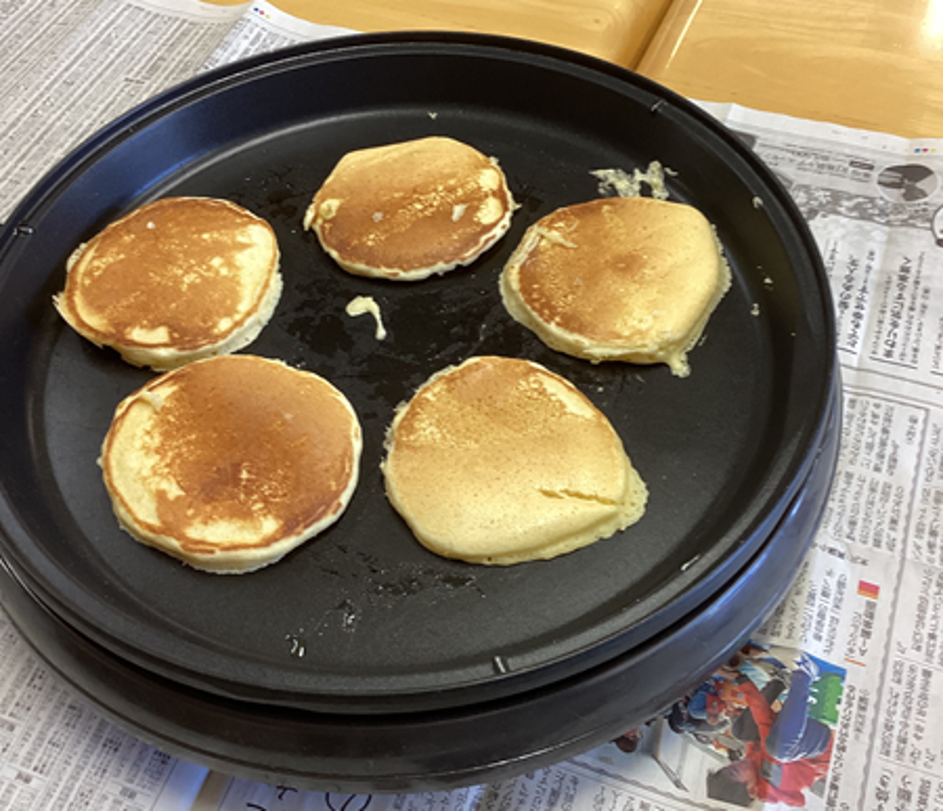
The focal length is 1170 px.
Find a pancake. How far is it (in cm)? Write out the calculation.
Position in the image: (508, 466)
Edge pixels: (386, 441), (646, 493)
Size in pixels = sqrt((646 - 386)^2 + (493 - 441)^2) = 265 px
Actual size: about 11.3 cm
Distance from the camera = focal length * actual size / size in pixels = 1170 * 11.3 / 265 = 49.9 cm
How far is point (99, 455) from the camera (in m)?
0.518
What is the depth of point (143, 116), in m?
0.599
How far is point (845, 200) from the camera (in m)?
0.646
